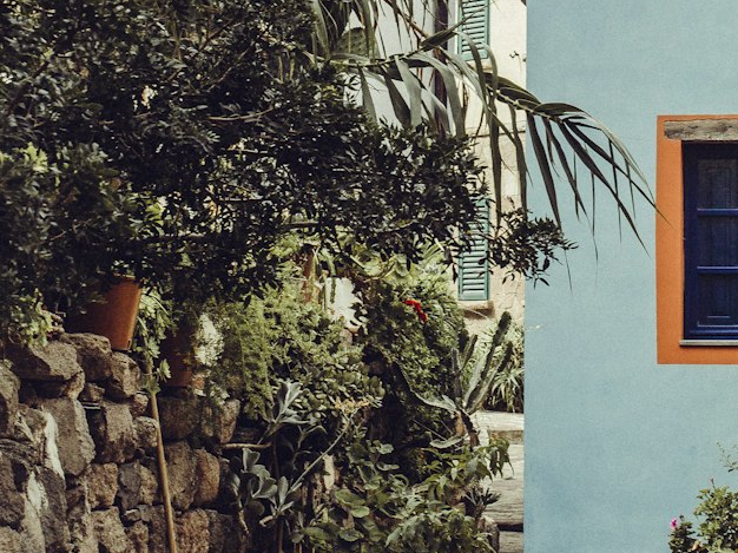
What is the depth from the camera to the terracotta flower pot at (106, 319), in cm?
582.8
